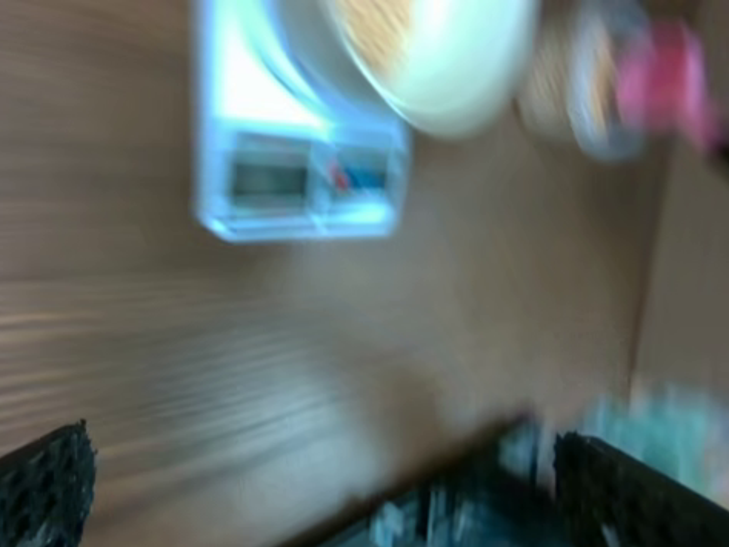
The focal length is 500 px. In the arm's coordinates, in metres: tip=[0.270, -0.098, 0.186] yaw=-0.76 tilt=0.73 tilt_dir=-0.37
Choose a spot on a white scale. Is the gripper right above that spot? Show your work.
White scale: at (302, 160)
Where the gripper would land: (74, 281)
Error right in the picture ≈ 0.126 m
Error up in the picture ≈ 0.063 m
Picture right, in the arm's axes = (cos(yaw), sin(yaw)) = (cos(-0.76), sin(-0.76)) = (0.725, -0.689)
Picture up, in the arm's axes = (-sin(yaw), cos(yaw)) = (0.689, 0.725)
Move = error right × picture right + error up × picture up = 0.126 × (0.725, -0.689) + 0.063 × (0.689, 0.725) = (0.135, -0.041) m
New position = tip + move = (0.270, -0.098) + (0.135, -0.041) = (0.405, -0.139) m
Length of the move = √(0.135² + (-0.041)²) = 0.141 m
Lined up (within 0.02 m)? 0.141 ≥ 0.02, so no
